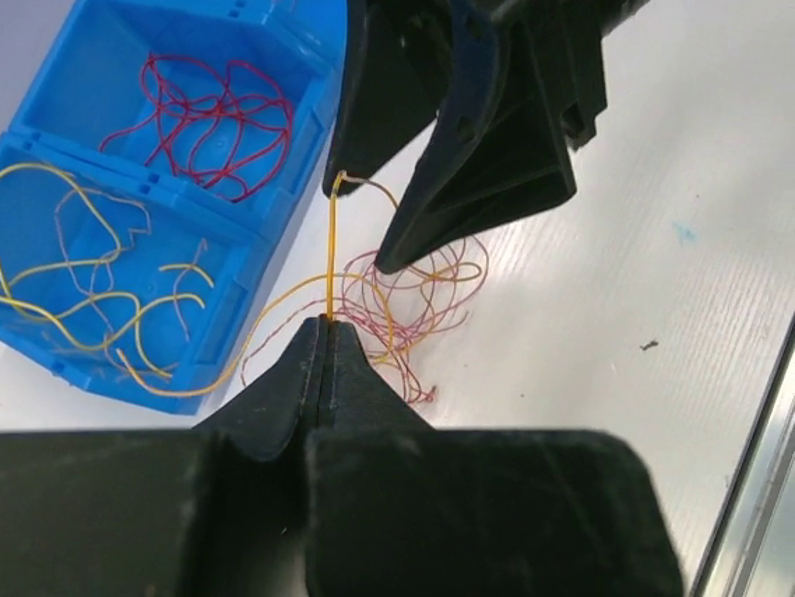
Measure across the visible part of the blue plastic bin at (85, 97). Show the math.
Physical size ~ 15.4 cm
Opposite edges: (148, 184), (223, 5)
Apparent size = sqrt((223 - 148)**2 + (184 - 5)**2) = 194 px
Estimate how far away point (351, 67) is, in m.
0.21
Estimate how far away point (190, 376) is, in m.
0.41
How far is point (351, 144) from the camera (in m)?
0.23
